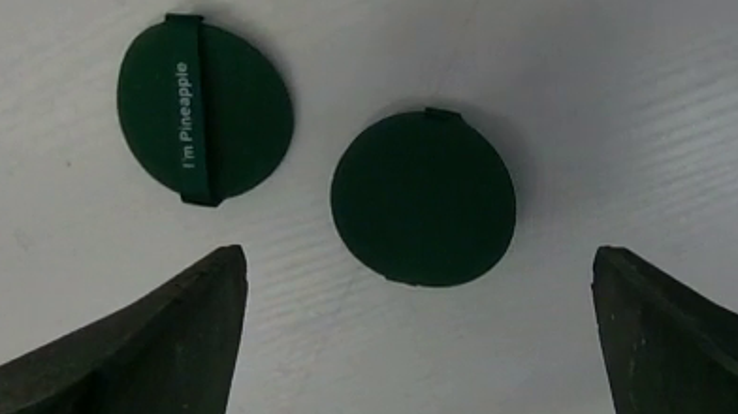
[request] After a quarter turn clockwise of the image, which of the labelled disc seen at (208, 110) or the plain disc seen at (424, 200) lies closer to the right edge?
[reply] the labelled disc
[request] To make the plain disc seen at (424, 200) bump the labelled disc seen at (208, 110) by a sideways shove, should the shove go leftward or rightward, as the camera sees it?
[reply] leftward
[request] If fog creeps into the image from the bottom edge, which of the plain disc seen at (424, 200) or the labelled disc seen at (208, 110) is swallowed first?
[reply] the plain disc
[request] A curtain drawn across the picture starting from the left side would cover which first, the plain disc seen at (424, 200) or the labelled disc seen at (208, 110)?
[reply] the labelled disc
